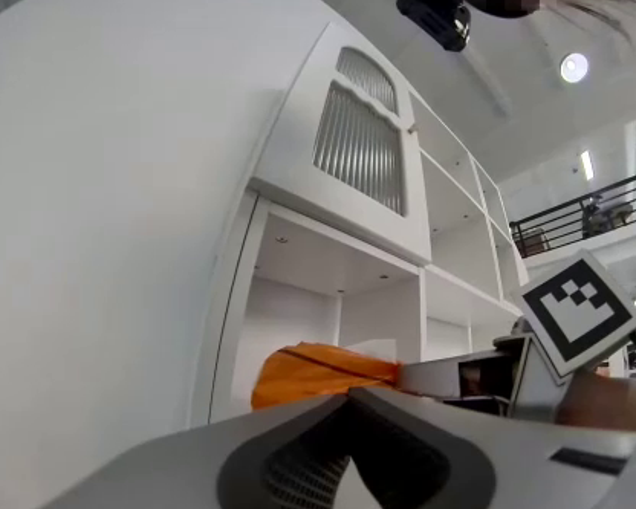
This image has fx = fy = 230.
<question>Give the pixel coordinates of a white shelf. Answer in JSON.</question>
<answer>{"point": [230, 321]}</answer>
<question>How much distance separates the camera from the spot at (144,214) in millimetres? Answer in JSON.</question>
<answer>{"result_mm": 345}</answer>
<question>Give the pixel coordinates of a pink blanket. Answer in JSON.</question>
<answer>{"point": null}</answer>
